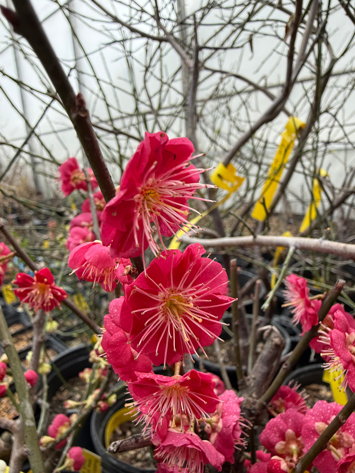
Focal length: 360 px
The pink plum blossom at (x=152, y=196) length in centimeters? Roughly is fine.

3 cm

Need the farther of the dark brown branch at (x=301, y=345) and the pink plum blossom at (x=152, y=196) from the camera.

The dark brown branch

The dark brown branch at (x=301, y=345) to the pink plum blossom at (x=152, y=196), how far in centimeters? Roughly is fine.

8 cm

